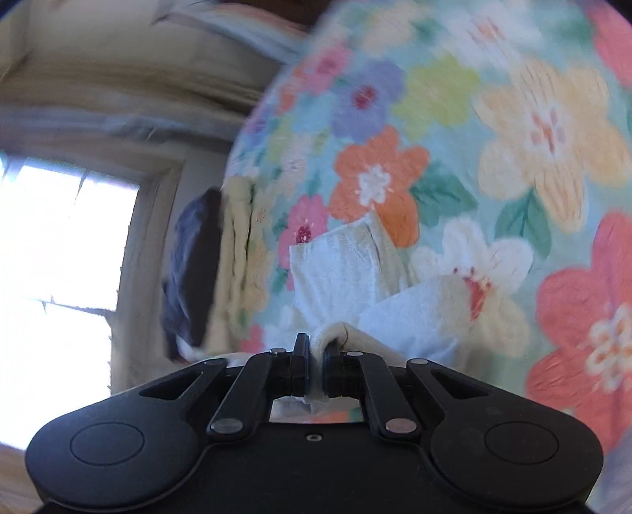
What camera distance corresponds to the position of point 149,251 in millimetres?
1190

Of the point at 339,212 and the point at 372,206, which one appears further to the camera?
the point at 339,212

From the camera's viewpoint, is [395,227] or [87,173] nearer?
[395,227]

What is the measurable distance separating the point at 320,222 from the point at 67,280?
138.0 centimetres

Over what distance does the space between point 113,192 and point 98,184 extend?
11.2 cm

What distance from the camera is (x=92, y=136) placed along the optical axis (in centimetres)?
109.7

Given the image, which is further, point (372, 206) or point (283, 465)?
point (372, 206)

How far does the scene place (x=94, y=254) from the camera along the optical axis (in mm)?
1187

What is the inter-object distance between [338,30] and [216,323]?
2.543 ft

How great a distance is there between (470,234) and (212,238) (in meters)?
0.56

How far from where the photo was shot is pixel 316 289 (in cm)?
42.1

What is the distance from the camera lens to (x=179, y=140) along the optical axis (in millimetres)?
1393

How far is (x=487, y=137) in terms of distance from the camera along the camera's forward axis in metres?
0.23

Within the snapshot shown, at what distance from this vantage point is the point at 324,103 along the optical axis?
52.0cm

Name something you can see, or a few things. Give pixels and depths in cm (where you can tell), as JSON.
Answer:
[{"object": "quilt", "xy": [533, 131], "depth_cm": 18.7}, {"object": "bright window", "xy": [59, 277]}]

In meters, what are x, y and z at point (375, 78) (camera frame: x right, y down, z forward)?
(0.101, -0.316, 0.392)

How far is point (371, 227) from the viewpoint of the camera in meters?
0.35

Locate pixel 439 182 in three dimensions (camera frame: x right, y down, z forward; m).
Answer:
(0.132, -0.097, 0.278)
